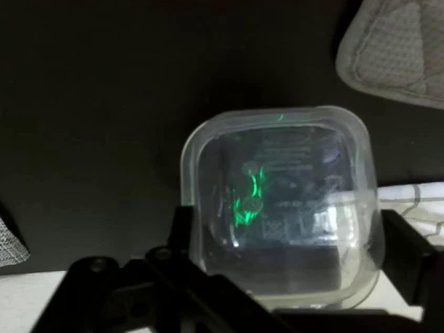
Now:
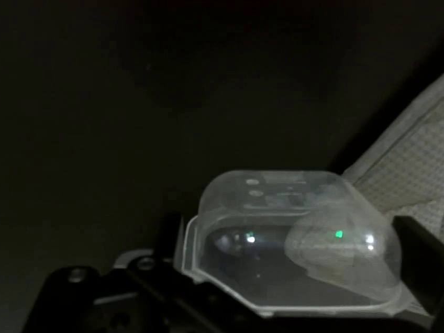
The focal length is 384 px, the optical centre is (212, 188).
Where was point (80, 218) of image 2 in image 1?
[101, 67]
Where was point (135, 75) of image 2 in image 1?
out of view
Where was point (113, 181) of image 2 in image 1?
[122, 8]
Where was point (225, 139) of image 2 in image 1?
out of view
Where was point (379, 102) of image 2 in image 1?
out of view
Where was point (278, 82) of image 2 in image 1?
out of view
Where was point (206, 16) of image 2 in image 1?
out of view
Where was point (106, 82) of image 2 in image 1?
out of view
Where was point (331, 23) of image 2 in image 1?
out of view
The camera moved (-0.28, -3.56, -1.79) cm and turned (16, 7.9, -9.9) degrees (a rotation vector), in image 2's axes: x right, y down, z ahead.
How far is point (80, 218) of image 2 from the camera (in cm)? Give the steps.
Same point in image 1: (101, 67)
Lens distortion: small
With the camera's turn undone = (101, 67) rotated by (-16, -7.9, 9.9) degrees = (62, 153)
Parallax in y = 153 - 218 = -65 px
Pixels from centre = 153 - 188 = -35 px
Depth = (focal length · move down - pixels from centre · move ahead) / parallax = (384 · (-3.56) - (-35) · (-1.79)) / (-65) = (-1367.04 - 62.65) / (-65) = -1429.69 / (-65) = 22.0 cm
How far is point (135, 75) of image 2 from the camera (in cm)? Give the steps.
Same point in image 1: out of view, so can't triangulate
Depth by eye ≈ 16.3 cm
